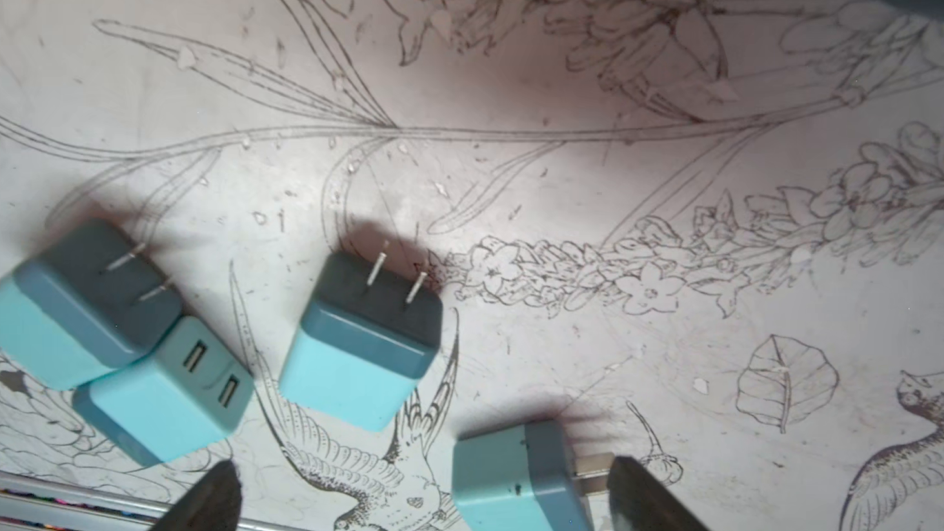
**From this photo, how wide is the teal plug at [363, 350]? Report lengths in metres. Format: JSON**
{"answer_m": 0.039}

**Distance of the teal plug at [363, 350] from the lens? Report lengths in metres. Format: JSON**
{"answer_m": 0.126}

